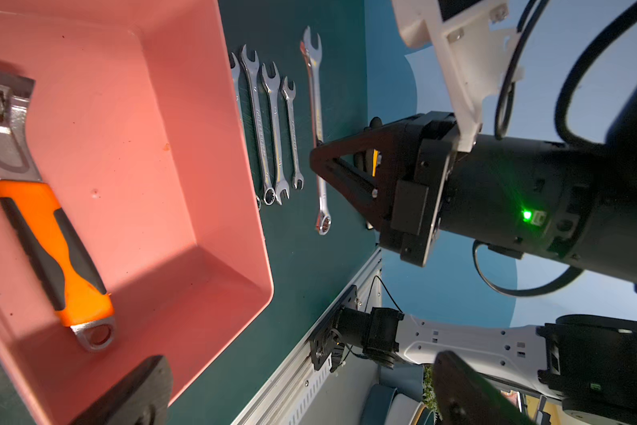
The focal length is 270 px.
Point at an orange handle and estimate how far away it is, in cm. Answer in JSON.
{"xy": [65, 269], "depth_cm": 17.0}
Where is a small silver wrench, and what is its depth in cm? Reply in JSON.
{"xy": [288, 91], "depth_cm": 37.4}
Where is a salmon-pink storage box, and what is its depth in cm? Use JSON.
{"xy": [97, 18], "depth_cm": 18.2}
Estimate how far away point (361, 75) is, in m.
0.592
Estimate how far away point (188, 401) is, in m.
0.271
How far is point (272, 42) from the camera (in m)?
0.345
